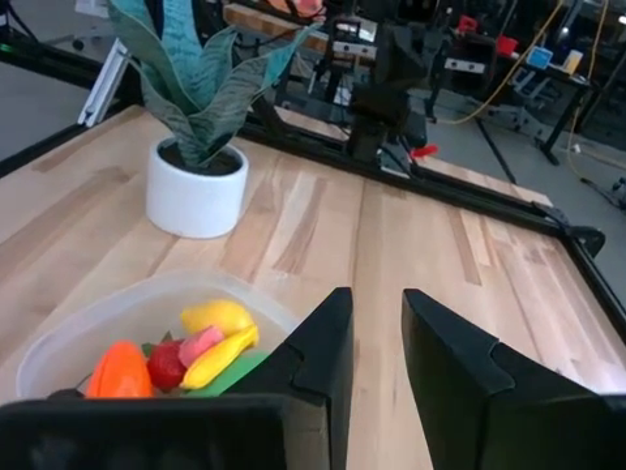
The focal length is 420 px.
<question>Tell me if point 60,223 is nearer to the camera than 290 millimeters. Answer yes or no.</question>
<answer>no</answer>
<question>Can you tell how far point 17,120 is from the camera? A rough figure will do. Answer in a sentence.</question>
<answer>The camera depth at point 17,120 is 2049 millimeters.</answer>
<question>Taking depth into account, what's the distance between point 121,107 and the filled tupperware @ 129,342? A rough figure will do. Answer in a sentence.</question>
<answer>Point 121,107 and the filled tupperware @ 129,342 sit about 465 millimeters from each other.</answer>
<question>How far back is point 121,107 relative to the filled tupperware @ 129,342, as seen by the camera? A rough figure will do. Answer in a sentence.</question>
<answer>From the camera, point 121,107 is more distant than the filled tupperware @ 129,342 by 353 millimeters.</answer>
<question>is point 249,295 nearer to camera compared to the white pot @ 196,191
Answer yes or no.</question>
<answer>yes</answer>
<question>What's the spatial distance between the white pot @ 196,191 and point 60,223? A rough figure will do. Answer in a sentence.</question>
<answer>Going straight from the white pot @ 196,191 to point 60,223 covers 129 millimeters.</answer>
